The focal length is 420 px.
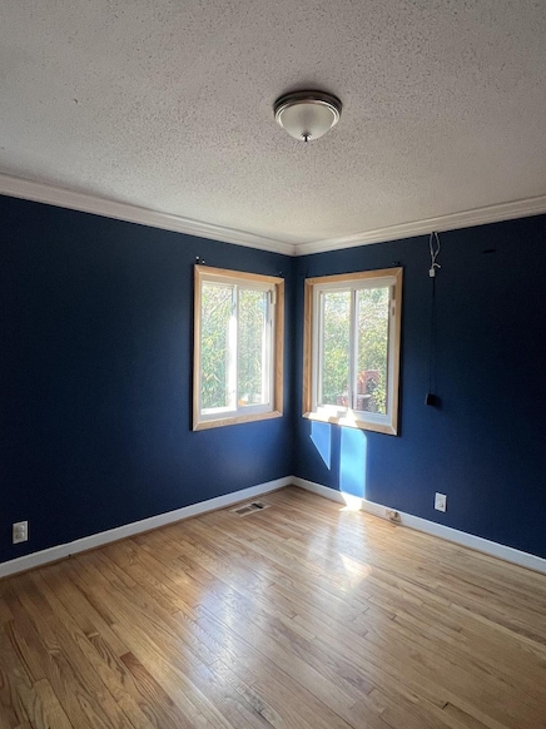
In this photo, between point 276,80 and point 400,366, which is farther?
point 400,366

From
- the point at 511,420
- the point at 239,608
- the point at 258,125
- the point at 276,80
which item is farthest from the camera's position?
the point at 511,420

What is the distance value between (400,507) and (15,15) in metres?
3.74

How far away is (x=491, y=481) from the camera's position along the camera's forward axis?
3069mm

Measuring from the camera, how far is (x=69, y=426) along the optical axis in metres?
2.95

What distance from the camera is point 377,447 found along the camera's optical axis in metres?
3.74

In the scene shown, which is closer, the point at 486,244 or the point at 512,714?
the point at 512,714

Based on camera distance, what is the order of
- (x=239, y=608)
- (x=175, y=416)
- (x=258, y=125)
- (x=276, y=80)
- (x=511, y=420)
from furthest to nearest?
(x=175, y=416), (x=511, y=420), (x=239, y=608), (x=258, y=125), (x=276, y=80)

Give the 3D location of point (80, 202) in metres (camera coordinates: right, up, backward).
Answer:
(-1.32, 1.12, -2.91)

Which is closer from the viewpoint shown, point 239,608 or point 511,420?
point 239,608

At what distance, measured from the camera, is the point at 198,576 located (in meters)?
2.72

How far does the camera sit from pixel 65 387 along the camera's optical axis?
2.92 metres

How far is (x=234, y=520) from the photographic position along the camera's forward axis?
3630 mm

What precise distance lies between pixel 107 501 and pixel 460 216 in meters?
3.39

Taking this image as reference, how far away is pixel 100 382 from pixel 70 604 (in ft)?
4.60

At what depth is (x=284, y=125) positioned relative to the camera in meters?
1.76

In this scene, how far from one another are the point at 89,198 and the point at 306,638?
9.89 feet

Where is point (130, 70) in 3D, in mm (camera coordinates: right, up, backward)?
(-516, 1065, -1531)

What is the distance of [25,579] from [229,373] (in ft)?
7.08

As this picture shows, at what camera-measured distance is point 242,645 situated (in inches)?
83.1

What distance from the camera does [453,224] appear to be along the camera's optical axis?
128 inches

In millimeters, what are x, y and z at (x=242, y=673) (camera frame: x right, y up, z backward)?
(-139, -1392, -1932)

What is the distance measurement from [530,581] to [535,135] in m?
2.62
